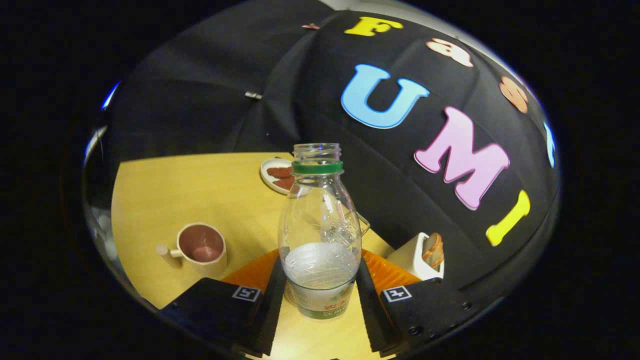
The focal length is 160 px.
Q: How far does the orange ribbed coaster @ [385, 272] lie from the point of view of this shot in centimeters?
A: 10 cm
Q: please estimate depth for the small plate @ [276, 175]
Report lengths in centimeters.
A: 62 cm
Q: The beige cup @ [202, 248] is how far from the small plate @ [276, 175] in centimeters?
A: 43 cm
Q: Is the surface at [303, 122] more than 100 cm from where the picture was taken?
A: no
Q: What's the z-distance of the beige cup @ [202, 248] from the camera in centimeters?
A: 23 cm
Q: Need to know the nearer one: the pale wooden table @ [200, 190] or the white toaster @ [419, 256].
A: the white toaster
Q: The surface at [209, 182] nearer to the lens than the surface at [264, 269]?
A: no
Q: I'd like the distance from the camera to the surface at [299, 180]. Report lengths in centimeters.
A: 10 cm
